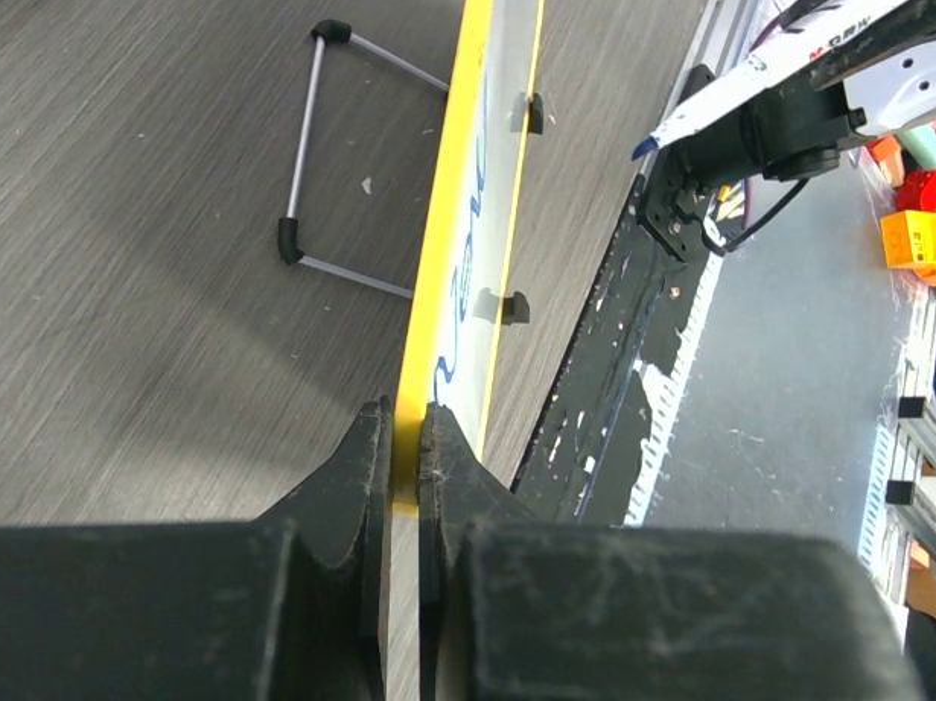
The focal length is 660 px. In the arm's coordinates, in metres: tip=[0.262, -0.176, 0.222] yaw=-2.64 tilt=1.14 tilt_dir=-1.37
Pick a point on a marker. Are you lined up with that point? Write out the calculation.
Marker: at (831, 31)
Where the gripper would land, going straight down: (176, 440)
Error right in the image ~ 0.079 m
Error up in the image ~ 0.090 m
Image right, in the arm's axes = (cos(yaw), sin(yaw)) = (cos(-2.64), sin(-2.64)) = (-0.877, -0.481)
Image up, in the arm's axes = (-sin(yaw), cos(yaw)) = (0.481, -0.877)
Move = error right * image right + error up * image up = 0.079 * (-0.877, -0.481) + 0.090 * (0.481, -0.877) = (-0.026, -0.117) m
Goal = tip + move = (0.262, -0.176) + (-0.026, -0.117) = (0.236, -0.293) m
Length of the move = sqrt((-0.026)**2 + (-0.117)**2) = 0.120 m
Lined up (within 0.02 m)? 0.120 >= 0.02, so no
